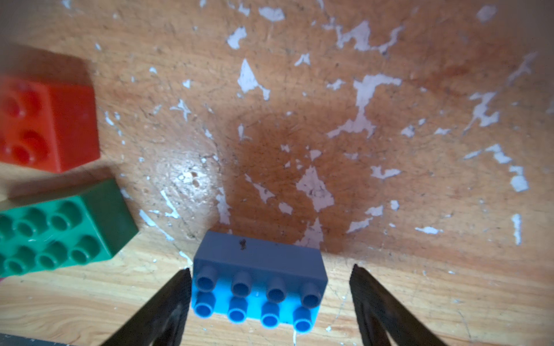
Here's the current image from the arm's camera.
Input: If this photo were mirrored horizontally, would the green brick at (72, 226) appear to the right or left of the small blue brick at (262, 280)?
Output: right
Input: Which is horizontally closer to the image's right edge, the small blue brick at (262, 280) or the green brick at (72, 226)?
Output: the small blue brick
Input: A scan reads the image's pixels row by row starting from the top. Which does it reach first, the green brick at (72, 226) or the small blue brick at (262, 280)?
Output: the green brick
